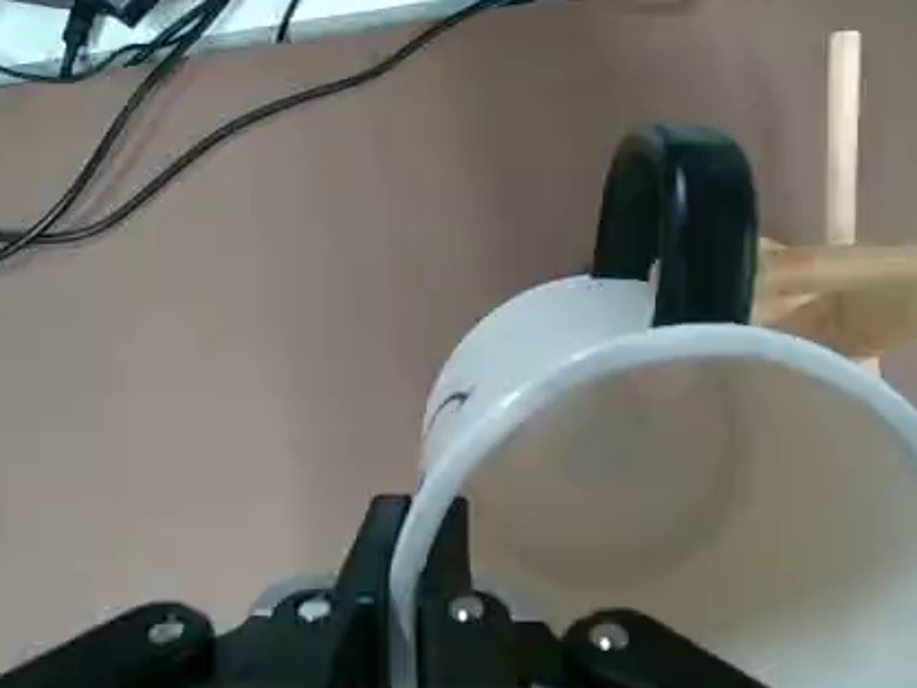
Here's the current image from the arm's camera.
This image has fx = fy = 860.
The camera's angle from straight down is 10°.
